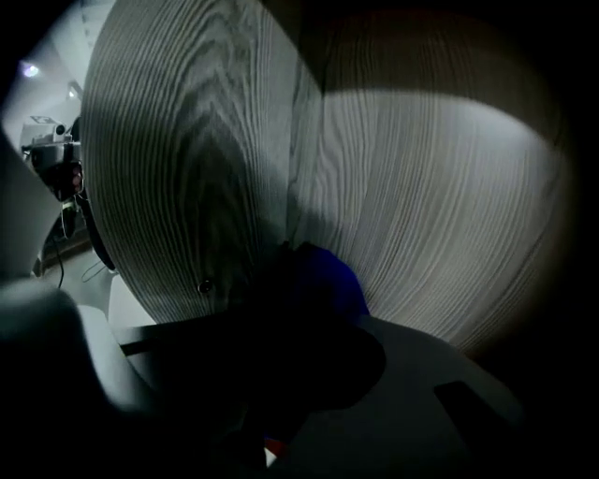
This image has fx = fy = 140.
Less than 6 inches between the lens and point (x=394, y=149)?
yes
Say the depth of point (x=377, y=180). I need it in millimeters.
83 millimeters
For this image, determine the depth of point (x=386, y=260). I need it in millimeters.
98 millimeters
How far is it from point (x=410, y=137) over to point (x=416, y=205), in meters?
0.042 meters
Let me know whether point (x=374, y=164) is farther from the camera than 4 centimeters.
yes
